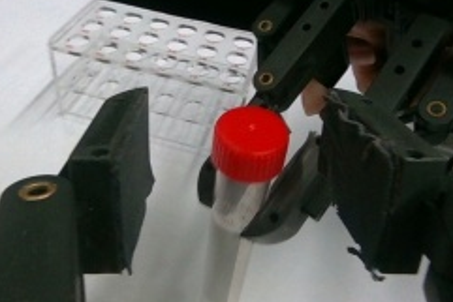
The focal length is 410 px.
The real width of the red cap at (x=250, y=141) is roughly 2.0 centimetres.
